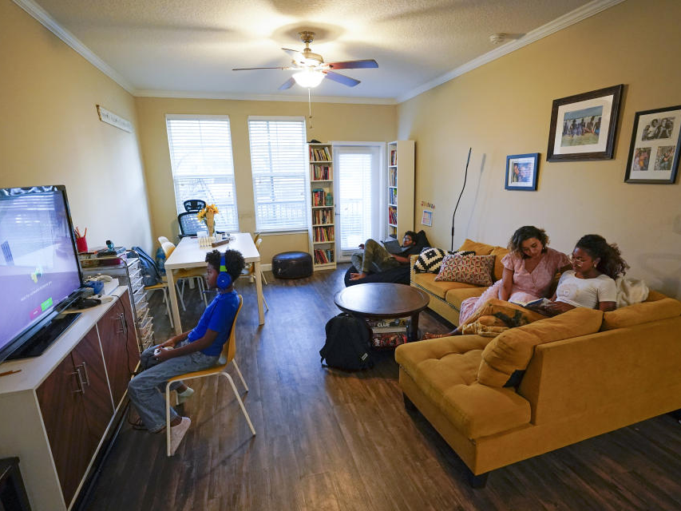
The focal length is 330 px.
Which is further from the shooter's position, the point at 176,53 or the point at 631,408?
the point at 176,53

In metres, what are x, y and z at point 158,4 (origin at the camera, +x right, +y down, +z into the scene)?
(-1.31, -1.80, 2.33)

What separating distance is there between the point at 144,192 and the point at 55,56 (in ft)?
7.74

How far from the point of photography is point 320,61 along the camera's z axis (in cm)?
304

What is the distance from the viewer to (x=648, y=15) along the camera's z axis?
2325mm

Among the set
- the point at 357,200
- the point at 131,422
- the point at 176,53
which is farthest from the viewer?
the point at 357,200

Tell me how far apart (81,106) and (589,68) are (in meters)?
4.33

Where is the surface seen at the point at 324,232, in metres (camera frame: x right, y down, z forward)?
(-0.29, -0.40, 5.78)

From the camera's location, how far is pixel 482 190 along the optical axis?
3.99 metres

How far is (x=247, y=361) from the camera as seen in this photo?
2.88 metres

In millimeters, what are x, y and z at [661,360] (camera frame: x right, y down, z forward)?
(1817, 596, 1968)

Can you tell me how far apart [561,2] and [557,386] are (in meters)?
2.73

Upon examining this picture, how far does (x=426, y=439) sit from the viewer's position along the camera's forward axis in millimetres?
2029

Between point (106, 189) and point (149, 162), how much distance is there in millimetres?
1740

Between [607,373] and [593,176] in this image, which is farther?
[593,176]

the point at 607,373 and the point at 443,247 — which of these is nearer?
the point at 607,373

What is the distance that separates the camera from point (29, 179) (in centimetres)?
211

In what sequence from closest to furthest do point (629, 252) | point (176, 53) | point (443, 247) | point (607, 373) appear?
point (607, 373)
point (629, 252)
point (176, 53)
point (443, 247)

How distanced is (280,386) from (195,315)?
1863 millimetres

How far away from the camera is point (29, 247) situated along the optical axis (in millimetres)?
1646

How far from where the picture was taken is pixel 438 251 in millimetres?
3907

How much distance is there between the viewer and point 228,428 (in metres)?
2.12

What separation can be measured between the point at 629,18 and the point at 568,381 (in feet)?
8.42
